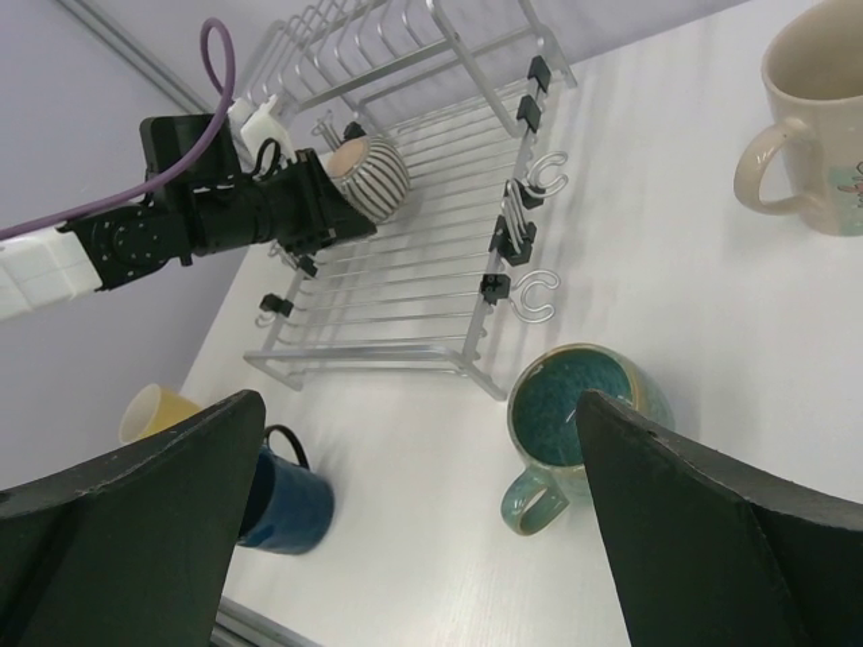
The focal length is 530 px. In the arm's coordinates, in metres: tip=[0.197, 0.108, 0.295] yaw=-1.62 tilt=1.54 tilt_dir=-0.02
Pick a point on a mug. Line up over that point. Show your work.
Mug: at (549, 387)
Where the gripper would land: (670, 584)
Error right in the image ~ -0.037 m
Error up in the image ~ 0.128 m
Image right, in the arm's axes = (cos(yaw), sin(yaw)) = (cos(-1.62), sin(-1.62)) = (-0.049, -0.999)
Image up, in the arm's axes = (-sin(yaw), cos(yaw)) = (0.999, -0.049)
Move = error right * image right + error up * image up = -0.037 * (-0.049, -0.999) + 0.128 * (0.999, -0.049) = (0.130, 0.031) m
Target = tip + move = (0.197, 0.108) + (0.130, 0.031) = (0.327, 0.139) m
Length of the move = sqrt(0.130**2 + 0.031**2) = 0.134 m
Lined up to begin with (within 0.02 m)? 0.134 >= 0.02, so no
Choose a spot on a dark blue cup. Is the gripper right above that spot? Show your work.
Dark blue cup: at (291, 504)
Where the gripper would land: (670, 584)
Error right in the image ~ -0.302 m
Error up in the image ~ 0.093 m
Image right, in the arm's axes = (cos(yaw), sin(yaw)) = (cos(-1.62), sin(-1.62)) = (-0.049, -0.999)
Image up, in the arm's axes = (-sin(yaw), cos(yaw)) = (0.999, -0.049)
Move = error right * image right + error up * image up = -0.302 * (-0.049, -0.999) + 0.093 * (0.999, -0.049) = (0.108, 0.297) m
Target = tip + move = (0.197, 0.108) + (0.108, 0.297) = (0.305, 0.405) m
Length of the move = sqrt(0.108**2 + 0.297**2) = 0.316 m
Lined up (within 0.02 m)? 0.316 >= 0.02, so no
